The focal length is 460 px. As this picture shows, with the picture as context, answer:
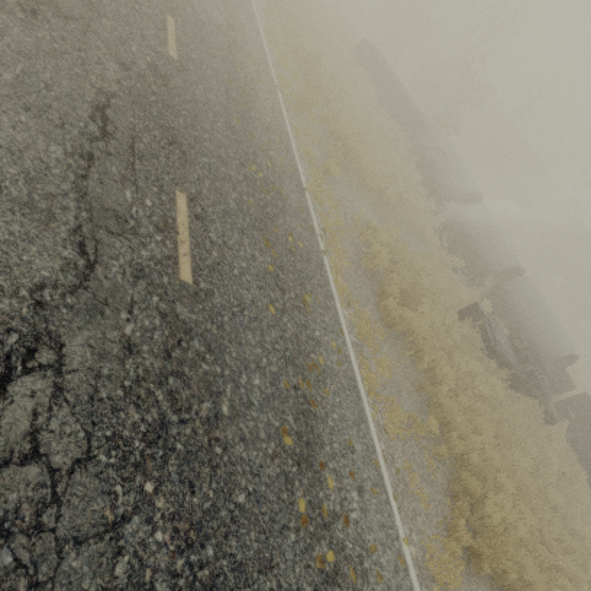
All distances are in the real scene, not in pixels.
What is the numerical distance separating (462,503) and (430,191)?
16628 mm

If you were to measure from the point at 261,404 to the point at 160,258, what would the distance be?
80.2 inches

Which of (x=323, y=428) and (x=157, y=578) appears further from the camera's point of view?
(x=323, y=428)

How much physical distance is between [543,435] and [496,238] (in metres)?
8.95

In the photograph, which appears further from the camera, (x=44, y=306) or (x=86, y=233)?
(x=86, y=233)

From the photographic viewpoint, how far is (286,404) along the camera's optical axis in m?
5.66

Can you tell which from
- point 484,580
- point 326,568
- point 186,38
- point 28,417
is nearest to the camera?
point 28,417

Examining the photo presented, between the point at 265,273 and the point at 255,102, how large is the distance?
206 inches

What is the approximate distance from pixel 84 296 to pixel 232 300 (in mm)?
2068

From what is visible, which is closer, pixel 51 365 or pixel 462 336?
pixel 51 365

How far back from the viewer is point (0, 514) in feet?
9.20

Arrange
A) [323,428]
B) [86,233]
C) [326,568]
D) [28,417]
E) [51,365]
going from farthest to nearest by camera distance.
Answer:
1. [323,428]
2. [326,568]
3. [86,233]
4. [51,365]
5. [28,417]

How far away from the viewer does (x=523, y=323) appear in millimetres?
18858

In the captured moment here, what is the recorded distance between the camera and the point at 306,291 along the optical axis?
767 centimetres

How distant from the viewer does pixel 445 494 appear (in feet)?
27.4

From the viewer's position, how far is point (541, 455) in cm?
1368

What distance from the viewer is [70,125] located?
5157 millimetres

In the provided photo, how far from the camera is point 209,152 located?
24.2 feet

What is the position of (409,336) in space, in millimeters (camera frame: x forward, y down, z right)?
(10753, 948, 2539)

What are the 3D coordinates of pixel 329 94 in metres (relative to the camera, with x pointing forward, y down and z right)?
(16.43, -6.99, 1.13)

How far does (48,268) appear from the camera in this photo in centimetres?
399

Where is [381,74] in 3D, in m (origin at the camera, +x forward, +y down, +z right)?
(24.80, -11.51, 4.40)
